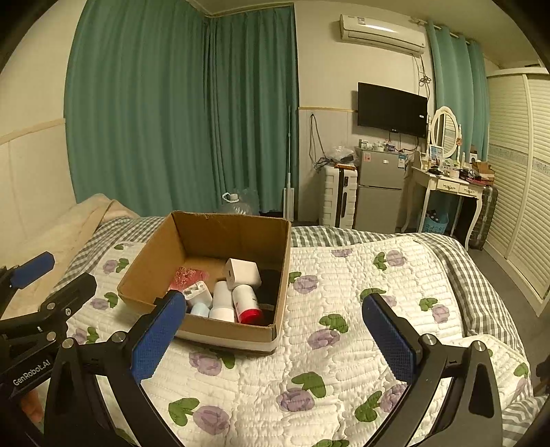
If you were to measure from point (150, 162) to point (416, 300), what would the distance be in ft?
5.128

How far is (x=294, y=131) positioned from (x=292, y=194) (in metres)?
0.656

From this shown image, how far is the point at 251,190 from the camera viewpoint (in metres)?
2.128

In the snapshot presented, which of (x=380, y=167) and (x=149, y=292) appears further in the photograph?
(x=380, y=167)

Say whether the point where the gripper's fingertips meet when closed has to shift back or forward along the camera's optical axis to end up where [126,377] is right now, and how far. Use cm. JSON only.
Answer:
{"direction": "back", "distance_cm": 8.7}

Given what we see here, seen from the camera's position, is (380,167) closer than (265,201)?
Yes

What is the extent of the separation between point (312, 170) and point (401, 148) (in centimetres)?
94.8

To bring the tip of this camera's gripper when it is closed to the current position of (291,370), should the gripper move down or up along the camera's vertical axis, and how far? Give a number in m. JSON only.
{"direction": "down", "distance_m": 0.154}

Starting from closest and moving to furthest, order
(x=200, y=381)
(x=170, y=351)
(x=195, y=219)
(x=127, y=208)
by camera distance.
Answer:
(x=200, y=381) < (x=170, y=351) < (x=195, y=219) < (x=127, y=208)

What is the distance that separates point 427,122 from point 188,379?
2.364 metres

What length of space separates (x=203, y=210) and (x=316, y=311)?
1947 mm

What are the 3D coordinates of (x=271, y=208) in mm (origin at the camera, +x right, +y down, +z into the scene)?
(-42, -243, 2316)

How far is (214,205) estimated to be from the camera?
7.530ft

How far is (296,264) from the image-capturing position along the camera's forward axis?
0.411m

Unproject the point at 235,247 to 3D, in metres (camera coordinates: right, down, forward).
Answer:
(-0.075, 0.031, 0.393)

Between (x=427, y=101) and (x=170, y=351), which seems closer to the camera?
(x=170, y=351)

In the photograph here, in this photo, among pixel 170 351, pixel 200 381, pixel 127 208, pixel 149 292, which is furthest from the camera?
pixel 127 208

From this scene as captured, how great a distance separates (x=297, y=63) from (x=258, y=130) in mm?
826

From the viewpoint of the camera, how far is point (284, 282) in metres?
0.267

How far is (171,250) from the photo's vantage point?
36.1 cm

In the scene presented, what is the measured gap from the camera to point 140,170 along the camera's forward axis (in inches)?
45.67

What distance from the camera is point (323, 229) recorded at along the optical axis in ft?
1.688

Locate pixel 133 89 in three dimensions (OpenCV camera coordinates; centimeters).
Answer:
(-90.2, -90.6, 89.7)

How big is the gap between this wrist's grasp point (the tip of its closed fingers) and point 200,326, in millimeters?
149

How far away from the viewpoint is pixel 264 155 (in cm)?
205.4

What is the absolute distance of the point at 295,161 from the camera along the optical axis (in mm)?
2017

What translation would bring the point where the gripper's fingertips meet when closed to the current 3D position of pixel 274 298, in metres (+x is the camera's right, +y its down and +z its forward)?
(-0.002, 0.073, 0.202)
